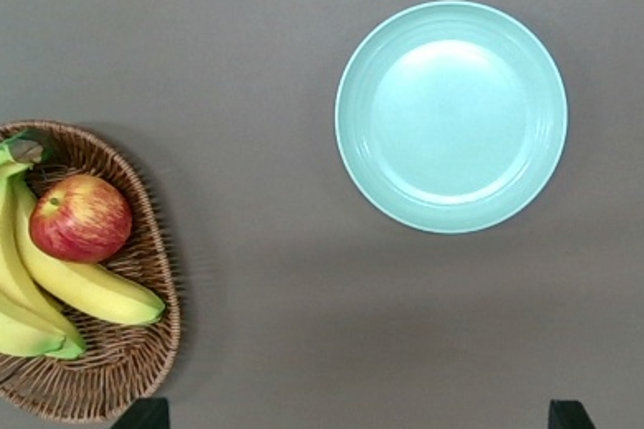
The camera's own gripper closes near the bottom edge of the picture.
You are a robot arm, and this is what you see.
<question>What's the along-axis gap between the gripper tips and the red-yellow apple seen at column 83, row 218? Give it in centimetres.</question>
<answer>36.5 centimetres</answer>
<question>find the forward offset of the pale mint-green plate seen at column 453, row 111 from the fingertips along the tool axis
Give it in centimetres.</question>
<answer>40.7 centimetres</answer>
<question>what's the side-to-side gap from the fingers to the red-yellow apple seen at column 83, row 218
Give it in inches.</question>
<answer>10.0 inches to the left</answer>
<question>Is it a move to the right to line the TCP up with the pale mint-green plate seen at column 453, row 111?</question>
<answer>yes</answer>
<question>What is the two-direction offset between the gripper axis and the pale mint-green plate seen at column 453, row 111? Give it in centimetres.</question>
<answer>5.5 centimetres to the right; 8.0 centimetres up</answer>
